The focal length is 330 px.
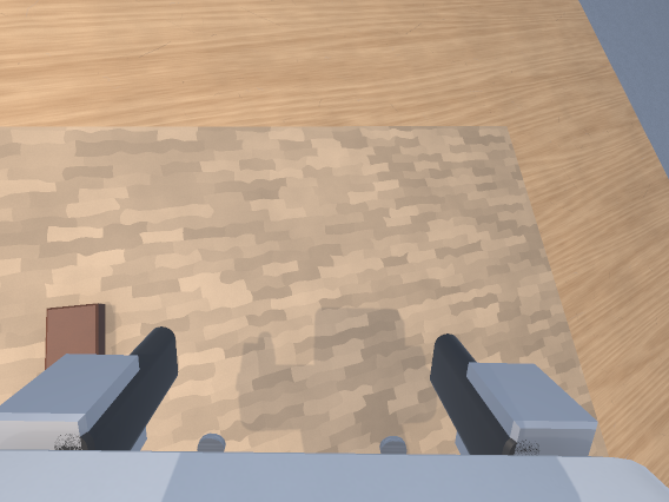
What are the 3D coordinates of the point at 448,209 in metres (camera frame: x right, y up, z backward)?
(0.113, 0.041, -0.332)

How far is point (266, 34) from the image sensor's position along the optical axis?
30.1 centimetres

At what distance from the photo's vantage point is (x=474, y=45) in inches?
15.76

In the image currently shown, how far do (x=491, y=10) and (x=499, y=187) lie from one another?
0.820ft

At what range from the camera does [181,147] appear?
25.1 cm

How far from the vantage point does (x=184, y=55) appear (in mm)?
268

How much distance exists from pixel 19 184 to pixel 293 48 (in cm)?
24.5

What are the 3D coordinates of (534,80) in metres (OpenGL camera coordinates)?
(0.254, 0.216, -0.427)

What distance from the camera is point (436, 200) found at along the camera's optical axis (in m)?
0.33

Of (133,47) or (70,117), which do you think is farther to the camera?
(133,47)

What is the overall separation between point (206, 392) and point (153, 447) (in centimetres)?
4.2

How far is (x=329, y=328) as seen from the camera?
0.865 feet

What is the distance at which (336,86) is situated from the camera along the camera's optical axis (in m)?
0.32

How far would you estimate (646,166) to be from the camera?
47.5 cm

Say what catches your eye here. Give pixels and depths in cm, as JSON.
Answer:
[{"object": "block", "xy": [74, 331], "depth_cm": 19.0}]

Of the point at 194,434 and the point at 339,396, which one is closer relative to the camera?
the point at 194,434

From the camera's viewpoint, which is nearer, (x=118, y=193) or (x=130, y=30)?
(x=118, y=193)

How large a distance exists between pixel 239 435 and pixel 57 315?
13.7 cm
